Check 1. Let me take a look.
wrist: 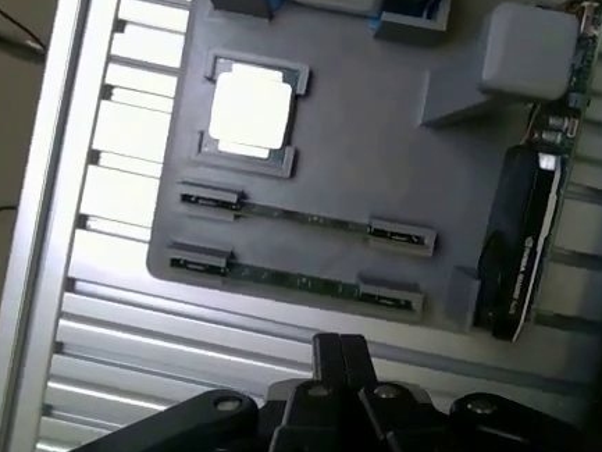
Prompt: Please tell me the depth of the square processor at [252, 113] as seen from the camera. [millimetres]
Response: roughly 302 mm

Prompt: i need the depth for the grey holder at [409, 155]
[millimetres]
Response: roughly 316 mm

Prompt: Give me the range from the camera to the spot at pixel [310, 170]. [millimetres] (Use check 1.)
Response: roughly 318 mm

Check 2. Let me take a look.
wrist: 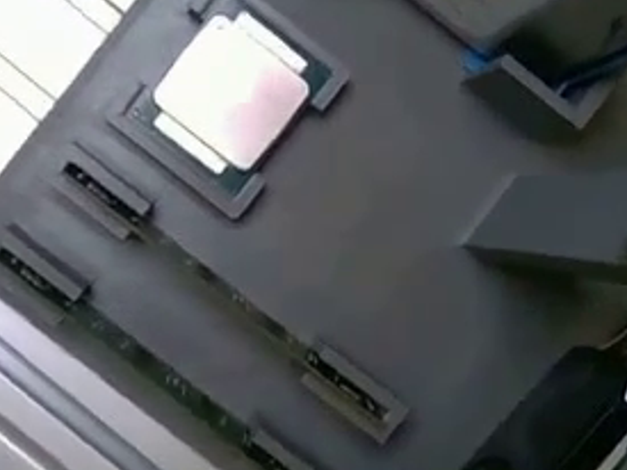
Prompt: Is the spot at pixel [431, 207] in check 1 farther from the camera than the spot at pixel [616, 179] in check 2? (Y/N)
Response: Y

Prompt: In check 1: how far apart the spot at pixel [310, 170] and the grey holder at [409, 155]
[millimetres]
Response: roughly 58 mm

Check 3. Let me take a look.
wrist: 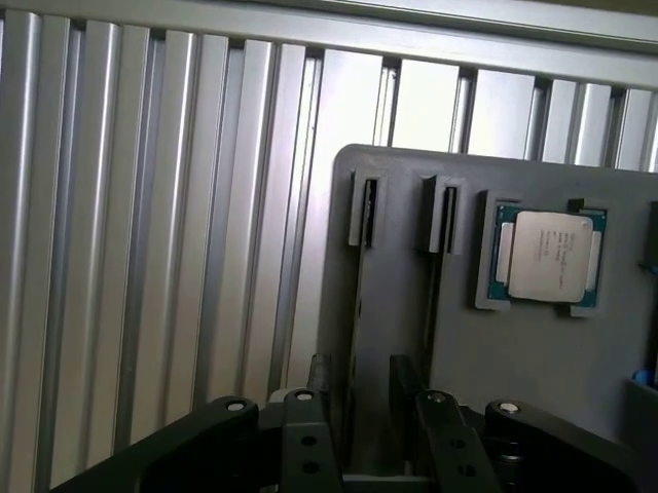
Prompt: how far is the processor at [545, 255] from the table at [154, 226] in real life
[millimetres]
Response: roughly 195 mm

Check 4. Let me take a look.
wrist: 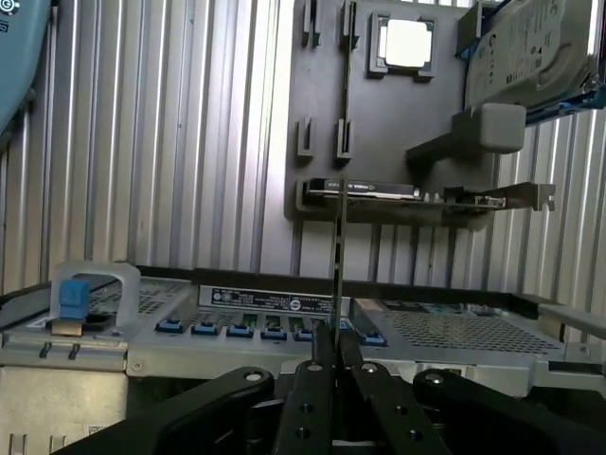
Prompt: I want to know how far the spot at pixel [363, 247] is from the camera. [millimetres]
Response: roughly 377 mm

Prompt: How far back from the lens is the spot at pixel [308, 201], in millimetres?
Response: roughly 326 mm

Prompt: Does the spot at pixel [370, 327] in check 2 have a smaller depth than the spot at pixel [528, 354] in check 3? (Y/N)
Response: N

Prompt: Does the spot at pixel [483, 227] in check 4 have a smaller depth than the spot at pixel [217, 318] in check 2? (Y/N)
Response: N

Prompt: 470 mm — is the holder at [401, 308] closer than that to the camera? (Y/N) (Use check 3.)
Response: Y

